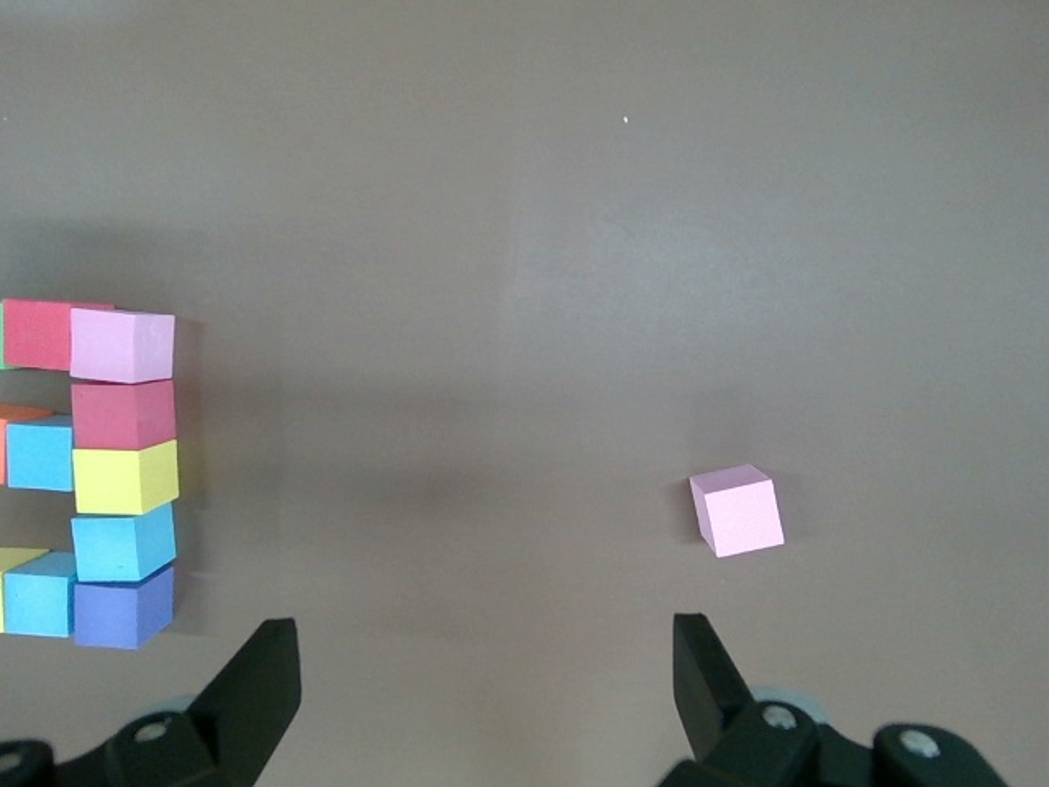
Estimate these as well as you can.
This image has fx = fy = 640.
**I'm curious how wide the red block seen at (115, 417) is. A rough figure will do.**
58 mm.

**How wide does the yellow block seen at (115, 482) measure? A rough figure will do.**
57 mm.

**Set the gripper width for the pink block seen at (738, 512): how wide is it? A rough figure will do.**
68 mm.

